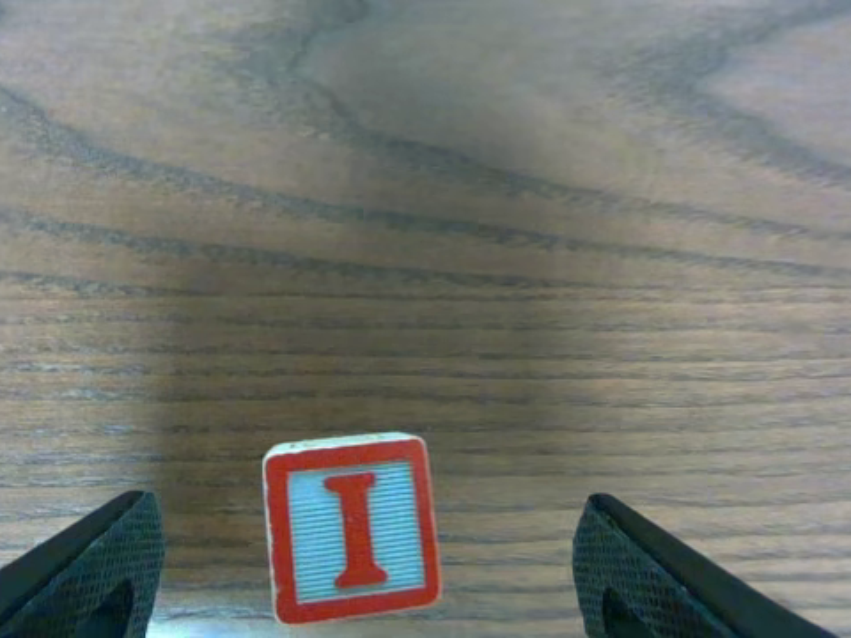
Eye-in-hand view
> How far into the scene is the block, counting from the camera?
The block sits about 0.100 metres away.
